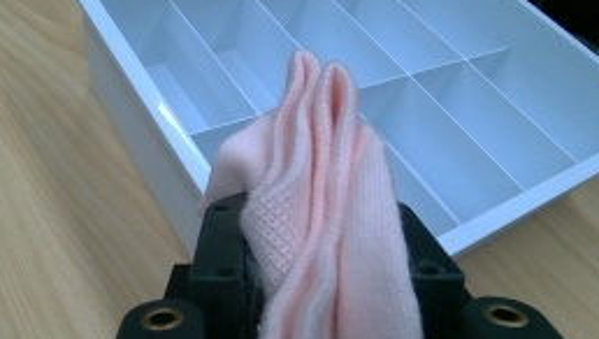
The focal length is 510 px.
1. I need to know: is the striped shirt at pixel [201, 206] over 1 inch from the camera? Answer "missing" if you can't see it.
missing
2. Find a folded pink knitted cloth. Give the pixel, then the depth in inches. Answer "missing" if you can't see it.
[326, 258], 3.1 inches
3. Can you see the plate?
No
